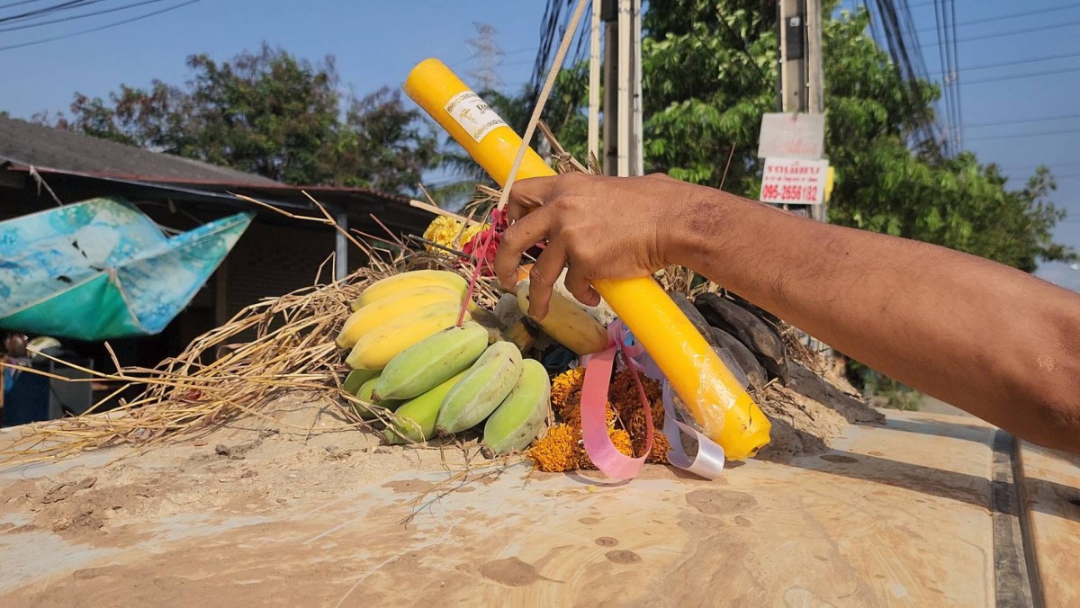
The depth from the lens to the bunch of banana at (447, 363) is 57 cm.
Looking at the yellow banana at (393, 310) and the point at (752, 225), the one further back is the yellow banana at (393, 310).
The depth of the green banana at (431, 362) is 56 cm.
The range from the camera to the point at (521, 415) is 55 cm.
